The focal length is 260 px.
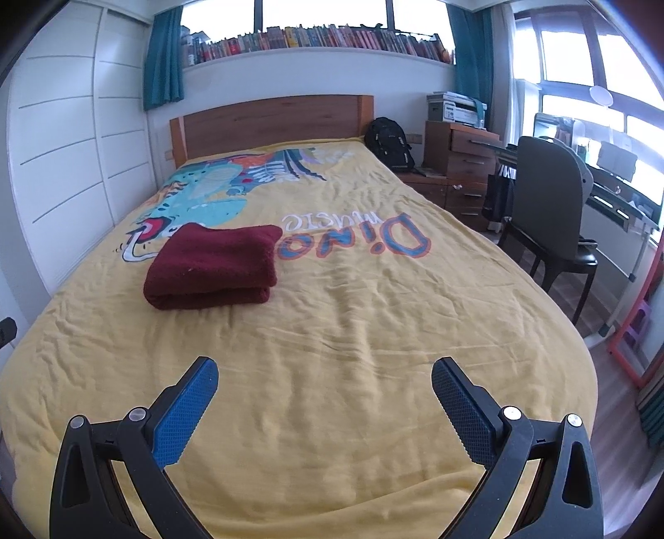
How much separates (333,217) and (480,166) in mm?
1576

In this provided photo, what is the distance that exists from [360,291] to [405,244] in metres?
0.212

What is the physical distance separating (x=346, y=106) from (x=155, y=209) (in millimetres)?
1489

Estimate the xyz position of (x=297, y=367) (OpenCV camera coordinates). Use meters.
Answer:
(-0.038, 0.107, 0.318)

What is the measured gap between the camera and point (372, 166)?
4.453 feet

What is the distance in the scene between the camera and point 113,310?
1.327 feet

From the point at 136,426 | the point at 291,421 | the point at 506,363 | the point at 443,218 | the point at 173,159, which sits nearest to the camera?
the point at 136,426

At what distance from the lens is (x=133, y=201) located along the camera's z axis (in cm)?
145.6

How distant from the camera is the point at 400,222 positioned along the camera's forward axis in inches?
26.56

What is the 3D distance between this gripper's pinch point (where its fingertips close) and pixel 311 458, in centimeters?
17.5

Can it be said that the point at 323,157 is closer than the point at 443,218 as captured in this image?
No

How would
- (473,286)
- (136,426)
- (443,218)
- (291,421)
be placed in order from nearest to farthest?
(136,426) → (291,421) → (473,286) → (443,218)

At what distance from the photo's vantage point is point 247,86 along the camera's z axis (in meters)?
1.435

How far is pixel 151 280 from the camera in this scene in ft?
1.228

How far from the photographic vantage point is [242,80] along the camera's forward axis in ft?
4.588

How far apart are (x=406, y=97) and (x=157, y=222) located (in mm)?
1939

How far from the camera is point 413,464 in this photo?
0.703 feet

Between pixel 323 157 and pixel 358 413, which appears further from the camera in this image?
pixel 323 157

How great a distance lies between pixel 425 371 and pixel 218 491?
291 mm

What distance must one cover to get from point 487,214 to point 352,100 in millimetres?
1297

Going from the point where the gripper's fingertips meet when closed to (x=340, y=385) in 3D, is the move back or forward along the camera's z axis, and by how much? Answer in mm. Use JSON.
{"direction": "forward", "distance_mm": 166}

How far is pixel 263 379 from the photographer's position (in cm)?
30.3

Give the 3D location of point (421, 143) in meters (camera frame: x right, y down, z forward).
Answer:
(0.790, -1.176, 1.815)

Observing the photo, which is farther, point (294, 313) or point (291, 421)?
point (294, 313)

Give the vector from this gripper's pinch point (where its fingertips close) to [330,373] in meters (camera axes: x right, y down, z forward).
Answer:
(0.004, 0.076, 0.181)

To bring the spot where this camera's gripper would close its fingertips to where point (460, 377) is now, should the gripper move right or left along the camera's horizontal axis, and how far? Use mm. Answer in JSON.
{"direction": "right", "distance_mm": 50}

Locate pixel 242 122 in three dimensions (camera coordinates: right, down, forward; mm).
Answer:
(-623, -1200, 1566)
